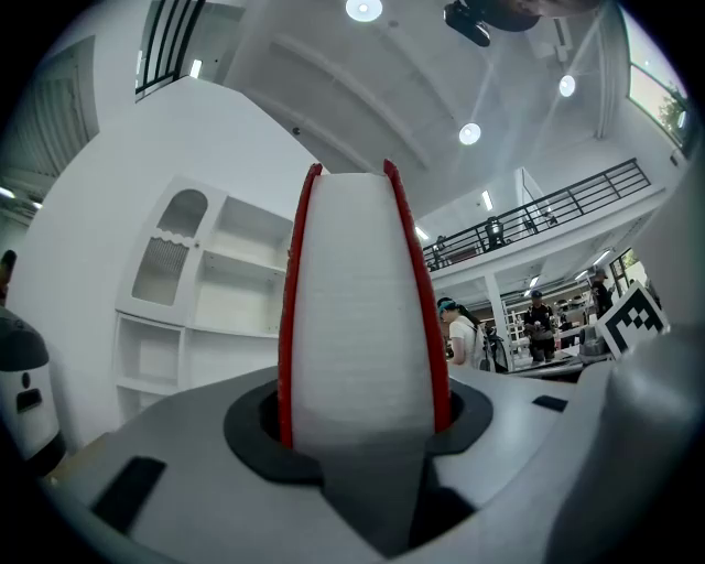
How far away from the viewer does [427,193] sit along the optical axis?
4986mm

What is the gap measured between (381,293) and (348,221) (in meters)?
0.043

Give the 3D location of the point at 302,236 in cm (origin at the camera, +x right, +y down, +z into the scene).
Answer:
(-2.7, -2.2, 8.3)

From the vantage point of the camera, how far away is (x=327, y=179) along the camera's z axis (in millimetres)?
101

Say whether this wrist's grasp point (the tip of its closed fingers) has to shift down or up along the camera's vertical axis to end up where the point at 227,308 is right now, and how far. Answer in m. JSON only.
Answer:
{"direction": "down", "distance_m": 0.104}

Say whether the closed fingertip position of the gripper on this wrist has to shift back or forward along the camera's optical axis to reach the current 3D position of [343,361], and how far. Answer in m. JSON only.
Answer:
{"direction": "back", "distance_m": 0.050}

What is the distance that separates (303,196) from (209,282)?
0.962 meters

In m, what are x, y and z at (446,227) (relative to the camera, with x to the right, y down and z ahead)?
(3.341, -1.887, 5.450)

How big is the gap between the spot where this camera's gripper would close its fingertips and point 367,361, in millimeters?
55

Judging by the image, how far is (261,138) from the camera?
3.855 feet

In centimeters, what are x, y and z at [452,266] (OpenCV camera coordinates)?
(257.3, -35.2, 401.5)

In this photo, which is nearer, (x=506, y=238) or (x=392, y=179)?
(x=392, y=179)

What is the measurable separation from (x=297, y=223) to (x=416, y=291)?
70 mm

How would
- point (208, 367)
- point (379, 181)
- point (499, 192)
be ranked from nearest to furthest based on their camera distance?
point (379, 181)
point (208, 367)
point (499, 192)

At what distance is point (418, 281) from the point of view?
7.1 centimetres

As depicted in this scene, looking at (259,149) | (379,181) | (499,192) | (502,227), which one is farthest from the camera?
(499,192)

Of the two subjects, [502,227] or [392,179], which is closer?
[392,179]

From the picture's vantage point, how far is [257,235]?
3.123 feet

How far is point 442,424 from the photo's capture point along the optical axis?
0.051m

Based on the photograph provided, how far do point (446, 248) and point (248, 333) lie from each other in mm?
5108

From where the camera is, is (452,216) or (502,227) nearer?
(502,227)

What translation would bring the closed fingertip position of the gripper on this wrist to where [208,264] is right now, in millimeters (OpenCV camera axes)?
(-738, -126, 566)

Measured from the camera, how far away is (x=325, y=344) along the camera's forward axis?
62 mm

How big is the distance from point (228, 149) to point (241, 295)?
1.187 meters

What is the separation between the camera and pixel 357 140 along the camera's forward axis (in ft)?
12.327

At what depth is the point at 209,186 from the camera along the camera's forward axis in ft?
1.984

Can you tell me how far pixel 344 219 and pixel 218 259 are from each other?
839 millimetres
